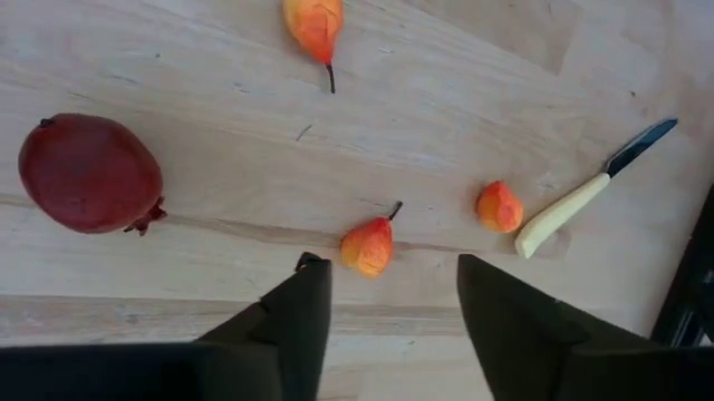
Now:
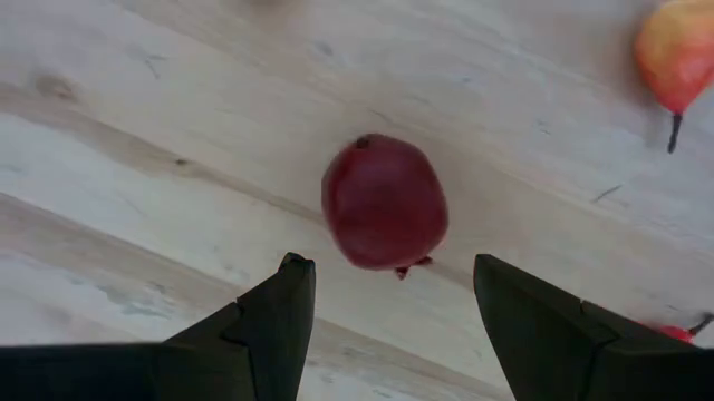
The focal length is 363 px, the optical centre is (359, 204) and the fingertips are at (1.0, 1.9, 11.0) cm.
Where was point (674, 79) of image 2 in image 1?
[308, 39]
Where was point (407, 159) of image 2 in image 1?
[99, 131]
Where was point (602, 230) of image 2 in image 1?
[311, 159]
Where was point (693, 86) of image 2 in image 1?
[323, 43]
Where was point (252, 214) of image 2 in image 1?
out of view
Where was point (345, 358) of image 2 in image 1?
[130, 324]
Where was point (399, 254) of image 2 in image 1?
[119, 214]
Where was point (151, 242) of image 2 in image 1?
out of view
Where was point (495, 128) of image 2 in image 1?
[199, 94]
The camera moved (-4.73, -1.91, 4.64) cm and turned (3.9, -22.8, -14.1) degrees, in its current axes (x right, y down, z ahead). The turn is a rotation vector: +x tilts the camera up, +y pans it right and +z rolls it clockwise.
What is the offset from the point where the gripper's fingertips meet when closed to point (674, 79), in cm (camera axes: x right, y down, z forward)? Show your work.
Match in image 1: (308, 39)
Lens distortion: small
Without the rotation = (308, 39) rotated by (-3.9, 22.8, 14.1) degrees = (493, 72)
Parallax in x = 493 - 674 = -181 px
Pixels from centre = 493 - 359 = 134 px
Depth = (focal length * move right - pixels from centre * move ahead) / parallax = (363 * (-4.73) - 134 * 4.64) / (-181) = (-1716.99 - 621.76) / (-181) = -2338.75 / (-181) = 12.9 cm
Right of the camera ~ 11.4 cm
Down from the camera ~ -4.5 cm
Offset = (right, down, depth) - fingertips = (11.4, -4.5, 12.9) - (1.0, 1.9, 11.0) = (10.4, -6.4, 1.9) cm
Would closing now pinch that exact spot? no
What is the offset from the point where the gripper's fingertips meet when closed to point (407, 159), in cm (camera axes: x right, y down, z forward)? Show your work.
Match in image 1: (99, 131)
Lens distortion: small
Without the rotation = (99, 131) rotated by (-3.9, 22.8, 14.1) degrees = (295, 131)
Parallax in x = 295 - 407 = -112 px
Pixels from centre = 295 - 359 = -64 px
Depth = (focal length * move right - pixels from centre * move ahead) / parallax = (363 * (-4.73) - (-64) * 4.64) / (-112) = (-1716.99 - (-296.96)) / (-112) = -1420.03 / (-112) = 12.7 cm
Right of the camera = (x - centre x) * depth / focal length = (407 - 359) * 12.7 / 363 = 1.7 cm
Down from the camera = (y - centre y) * depth / focal length = (159 - 204) * 12.7 / 363 = -1.6 cm
Offset = (right, down, depth) - fingertips = (1.7, -1.6, 12.7) - (1.0, 1.9, 11.0) = (0.7, -3.5, 1.7) cm
Would closing now pinch that exact spot? no
